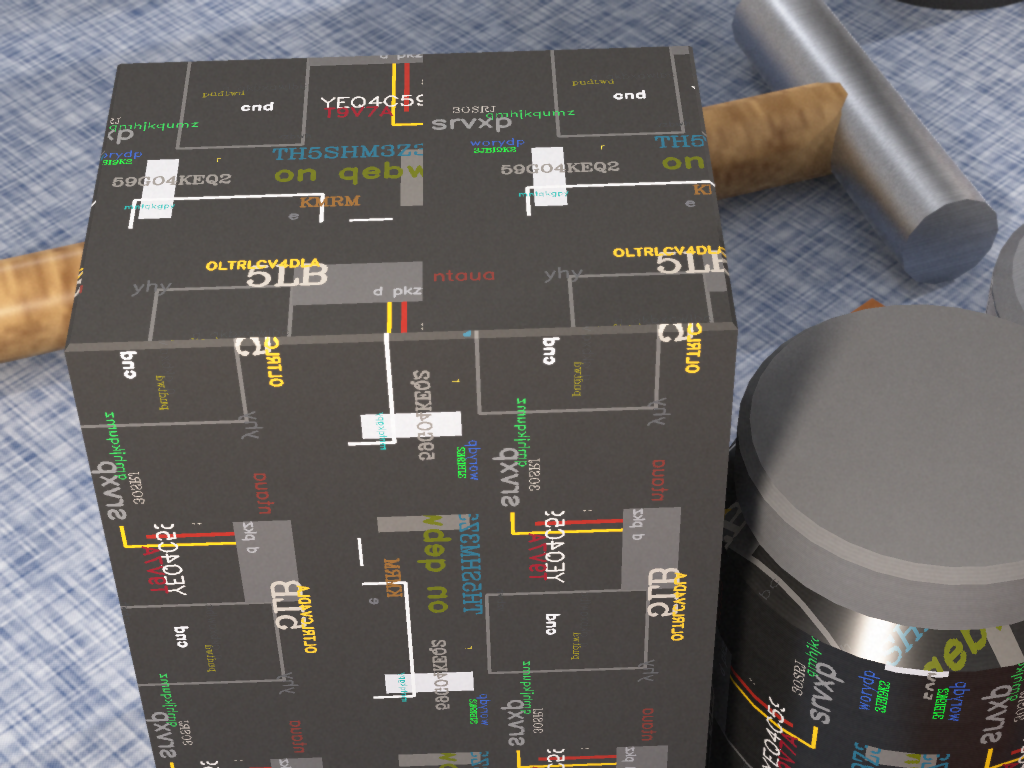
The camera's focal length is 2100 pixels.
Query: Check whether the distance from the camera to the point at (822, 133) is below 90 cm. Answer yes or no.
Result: Yes
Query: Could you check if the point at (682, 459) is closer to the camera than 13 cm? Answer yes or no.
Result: No
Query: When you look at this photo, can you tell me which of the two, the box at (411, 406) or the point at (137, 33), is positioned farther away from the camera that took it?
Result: The point at (137, 33)
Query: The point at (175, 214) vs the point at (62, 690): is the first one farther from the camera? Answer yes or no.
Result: No
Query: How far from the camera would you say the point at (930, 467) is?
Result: Around 34.8 cm
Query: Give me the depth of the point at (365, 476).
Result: Around 31.3 cm
